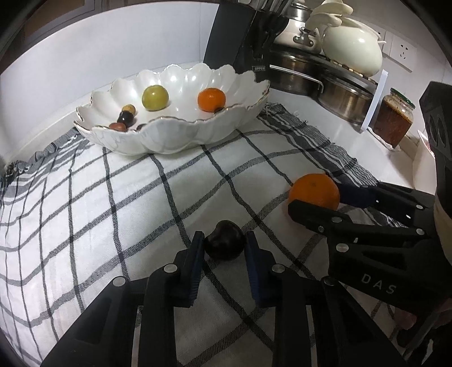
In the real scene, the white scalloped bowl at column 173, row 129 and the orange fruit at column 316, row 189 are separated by 12.6 centimeters, point to point.
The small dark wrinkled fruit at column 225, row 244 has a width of 2.4 centimeters.
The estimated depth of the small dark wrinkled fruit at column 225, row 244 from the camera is 10.9 centimeters.
